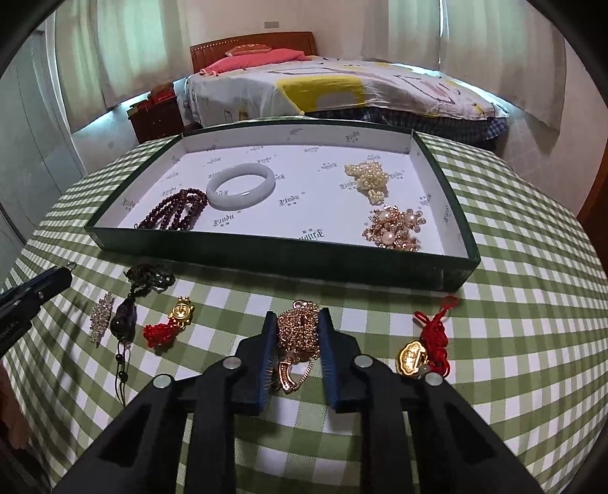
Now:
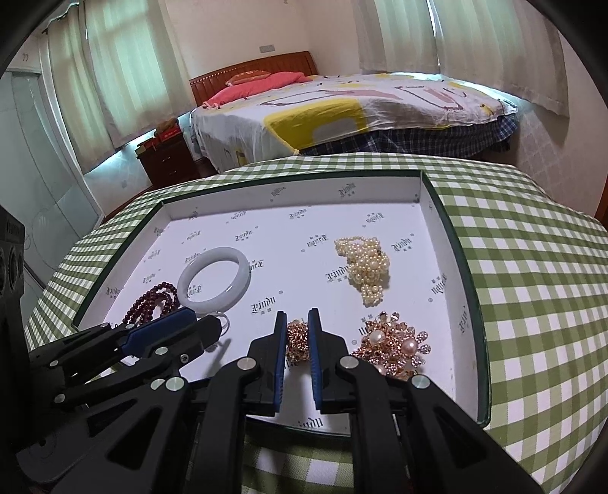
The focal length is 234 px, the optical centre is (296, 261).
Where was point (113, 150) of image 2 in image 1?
[104, 110]
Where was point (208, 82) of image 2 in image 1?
[208, 51]
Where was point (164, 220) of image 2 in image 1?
[181, 151]
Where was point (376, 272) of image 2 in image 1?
[380, 180]
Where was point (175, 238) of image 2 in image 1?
[194, 164]
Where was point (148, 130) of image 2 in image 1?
[142, 92]
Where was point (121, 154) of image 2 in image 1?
[111, 114]
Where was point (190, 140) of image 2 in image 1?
[182, 105]
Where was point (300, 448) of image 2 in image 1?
[332, 299]
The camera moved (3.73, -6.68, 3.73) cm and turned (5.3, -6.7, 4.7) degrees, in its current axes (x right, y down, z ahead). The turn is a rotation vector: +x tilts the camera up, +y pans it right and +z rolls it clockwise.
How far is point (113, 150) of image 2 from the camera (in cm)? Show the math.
In image 1: (104, 110)
Lens distortion: too large to triangulate
Depth ≈ 150.4 cm
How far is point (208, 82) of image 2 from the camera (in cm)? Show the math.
In image 1: (208, 51)
Lens distortion: too large to triangulate
Depth ≈ 166.6 cm
